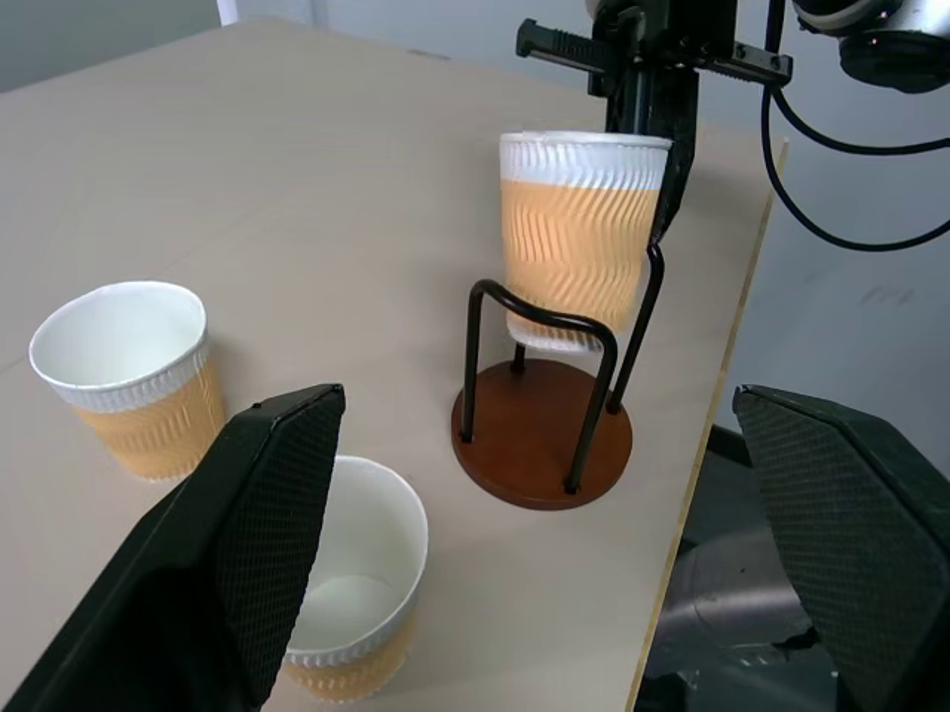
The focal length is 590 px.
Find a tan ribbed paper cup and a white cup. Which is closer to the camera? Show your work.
Tan ribbed paper cup: pixel (120, 352), depth ≈ 29.8 cm
White cup: pixel (345, 607), depth ≈ 26.3 cm
Depths: 26.3 < 29.8
Answer: white cup
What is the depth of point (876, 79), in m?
0.326
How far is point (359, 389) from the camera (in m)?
0.365
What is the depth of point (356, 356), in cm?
38.5
